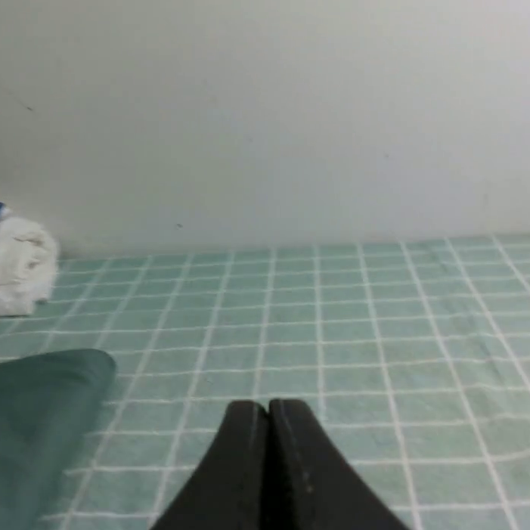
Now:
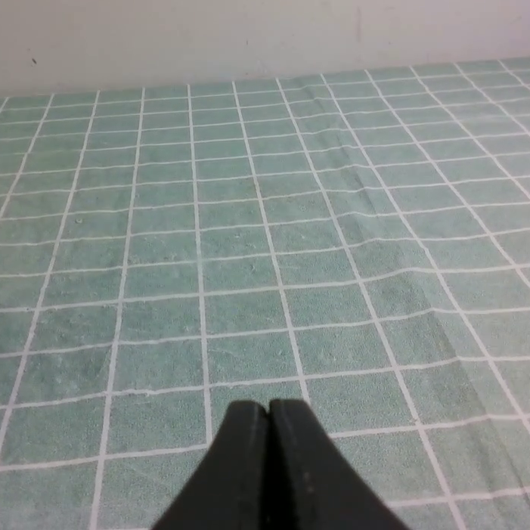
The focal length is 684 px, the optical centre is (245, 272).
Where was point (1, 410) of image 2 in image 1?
out of view
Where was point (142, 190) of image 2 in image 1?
[269, 350]
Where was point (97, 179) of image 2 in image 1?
[228, 338]
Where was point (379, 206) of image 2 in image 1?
[507, 378]
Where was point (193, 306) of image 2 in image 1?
hidden
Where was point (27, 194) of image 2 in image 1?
[164, 351]
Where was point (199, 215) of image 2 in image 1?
[324, 378]
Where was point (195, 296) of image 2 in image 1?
hidden
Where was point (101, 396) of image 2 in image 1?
out of view
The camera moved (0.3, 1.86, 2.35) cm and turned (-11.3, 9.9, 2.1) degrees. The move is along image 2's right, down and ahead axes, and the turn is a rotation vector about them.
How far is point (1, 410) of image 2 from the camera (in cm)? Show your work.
Match in image 1: out of view, so can't triangulate
Estimated depth ~ 33.9 cm
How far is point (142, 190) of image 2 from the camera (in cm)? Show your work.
Match in image 1: (269, 350)
Lens distortion: small
Corrected for the turn = (269, 350) rotated by (11.3, -9.9, -2.1) degrees = (150, 216)
Disparity in y = 216 - 190 = 26 px
Pixels from centre = 216 - 272 = -56 px
Depth = (focal length * move down - pixels from centre * move ahead) / disparity = (684 * 1.86 - (-56) * 2.35) / 26 = (1272.24 - (-131.6)) / 26 = 1403.84 / 26 = 54.0 cm
